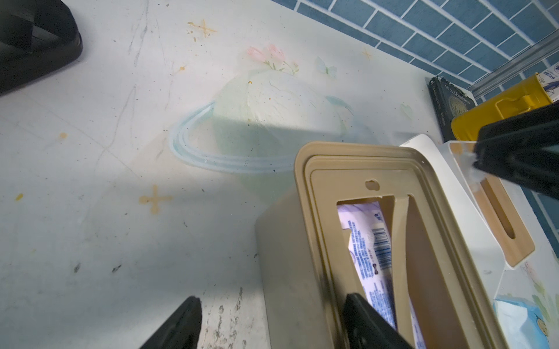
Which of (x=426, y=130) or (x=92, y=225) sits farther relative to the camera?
(x=426, y=130)

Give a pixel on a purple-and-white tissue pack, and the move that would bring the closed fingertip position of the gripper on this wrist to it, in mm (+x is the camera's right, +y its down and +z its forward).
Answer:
(372, 250), offset (63, -12, 29)

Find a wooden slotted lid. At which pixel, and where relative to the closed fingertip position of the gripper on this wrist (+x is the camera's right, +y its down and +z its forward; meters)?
(498, 220), offset (0.314, -0.008, 0.176)

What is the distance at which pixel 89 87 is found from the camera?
0.567 ft

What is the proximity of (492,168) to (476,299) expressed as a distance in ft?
0.253

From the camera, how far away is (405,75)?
0.441 metres

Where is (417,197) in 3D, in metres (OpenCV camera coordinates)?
(0.105, 0.007, 0.142)

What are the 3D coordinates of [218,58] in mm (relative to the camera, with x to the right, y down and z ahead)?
(-68, -148, 242)

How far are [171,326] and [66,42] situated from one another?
8.56 inches

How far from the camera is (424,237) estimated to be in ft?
0.440

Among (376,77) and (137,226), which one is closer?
(137,226)

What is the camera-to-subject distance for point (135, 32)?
209mm

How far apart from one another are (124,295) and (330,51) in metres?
0.423

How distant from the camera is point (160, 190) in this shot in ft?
0.556

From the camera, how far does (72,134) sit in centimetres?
15.7

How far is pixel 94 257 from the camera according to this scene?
0.456 feet

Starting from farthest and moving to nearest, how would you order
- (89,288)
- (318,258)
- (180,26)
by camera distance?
(180,26) > (89,288) > (318,258)

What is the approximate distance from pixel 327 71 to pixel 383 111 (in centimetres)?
12.7

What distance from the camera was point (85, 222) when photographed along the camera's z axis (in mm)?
143
